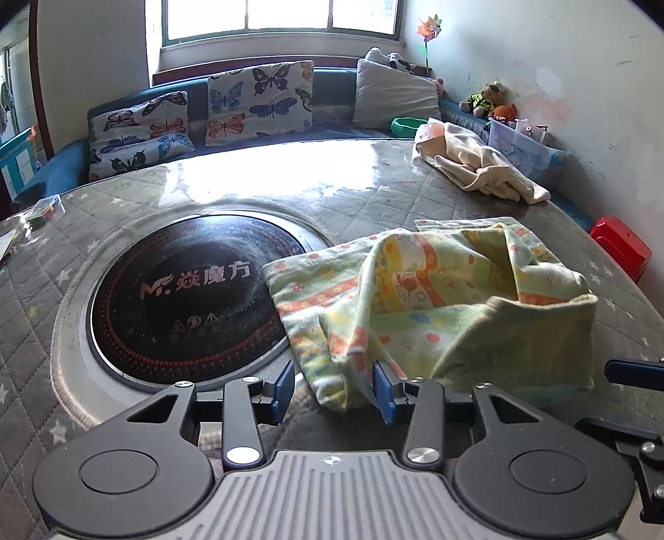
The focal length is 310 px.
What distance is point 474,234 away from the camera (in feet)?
0.869

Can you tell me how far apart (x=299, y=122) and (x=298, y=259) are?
5.029 feet

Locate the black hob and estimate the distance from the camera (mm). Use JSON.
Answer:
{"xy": [179, 291], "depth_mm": 259}

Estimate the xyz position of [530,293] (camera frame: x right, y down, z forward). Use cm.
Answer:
(15.4, 0.1, 20.9)

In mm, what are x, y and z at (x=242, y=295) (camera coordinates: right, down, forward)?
(-80, 3, 261)

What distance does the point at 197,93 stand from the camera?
134.2cm

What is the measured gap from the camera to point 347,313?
7.84 inches

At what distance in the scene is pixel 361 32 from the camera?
78.11 inches

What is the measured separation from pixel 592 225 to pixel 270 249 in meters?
1.556

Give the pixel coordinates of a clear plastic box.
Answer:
(523, 154)

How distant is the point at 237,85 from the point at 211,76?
17.1cm

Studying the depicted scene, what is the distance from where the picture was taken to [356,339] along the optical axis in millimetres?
165

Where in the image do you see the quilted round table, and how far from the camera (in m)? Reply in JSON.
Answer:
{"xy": [332, 195], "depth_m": 0.388}

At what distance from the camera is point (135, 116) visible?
120.4 cm

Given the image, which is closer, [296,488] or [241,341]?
[296,488]

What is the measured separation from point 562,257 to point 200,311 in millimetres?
441

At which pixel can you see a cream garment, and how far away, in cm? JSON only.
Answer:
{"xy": [477, 166], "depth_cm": 42.0}

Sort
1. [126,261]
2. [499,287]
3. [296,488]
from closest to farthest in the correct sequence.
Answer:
[296,488] < [499,287] < [126,261]

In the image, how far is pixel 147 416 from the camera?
0.073 meters

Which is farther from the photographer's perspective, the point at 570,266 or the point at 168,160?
the point at 168,160

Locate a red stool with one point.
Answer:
[621, 245]

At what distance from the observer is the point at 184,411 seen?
0.076 m
